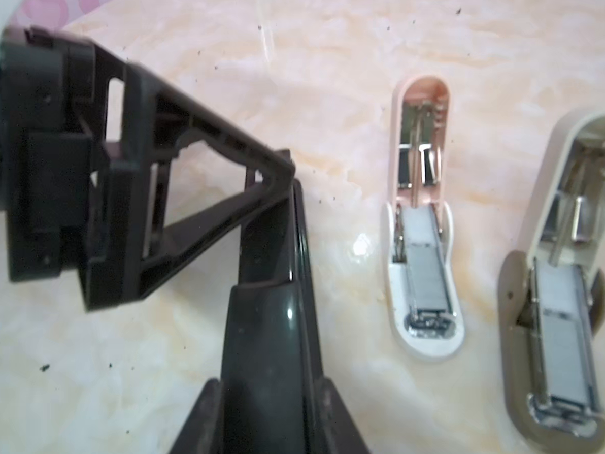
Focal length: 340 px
If y increases upward from the bottom of the image, is the y of the pink stapler @ (421, 241) minus the y of the grey stapler @ (558, 322) negative or positive?
1: positive 2: negative
1: positive
To separate the pink stapler @ (421, 241) from the gripper, is it good advice to move the pink stapler @ (421, 241) toward the camera image's right?
1: yes 2: no
1: yes
A sideways reach starts at the pink stapler @ (421, 241) and ends at the grey stapler @ (558, 322). Which image direction is that, left or right?
1: left 2: right
2: right
To bring the grey stapler @ (558, 322) within the gripper's grasp, should the gripper travel toward the camera image's left side?
1: no 2: yes
1: no
